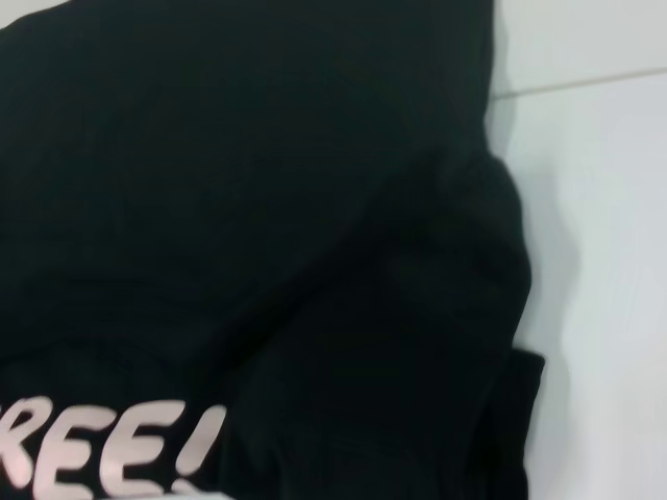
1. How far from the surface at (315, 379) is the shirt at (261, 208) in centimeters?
12.1
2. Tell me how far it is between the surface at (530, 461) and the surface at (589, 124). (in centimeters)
16.1
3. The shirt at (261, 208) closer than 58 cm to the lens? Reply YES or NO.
YES
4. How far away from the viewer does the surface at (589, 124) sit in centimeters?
30.6
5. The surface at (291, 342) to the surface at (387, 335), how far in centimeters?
4.4
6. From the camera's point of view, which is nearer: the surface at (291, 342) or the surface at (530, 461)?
surface at (530, 461)
